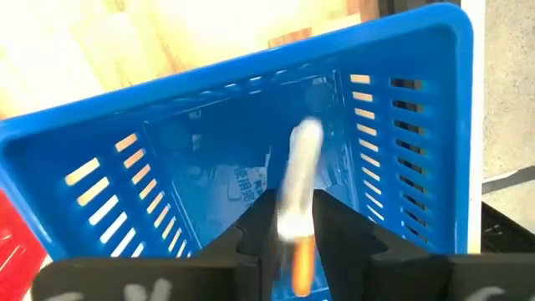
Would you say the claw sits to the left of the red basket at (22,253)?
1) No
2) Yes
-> 1) No
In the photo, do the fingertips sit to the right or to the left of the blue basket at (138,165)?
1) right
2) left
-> 1) right
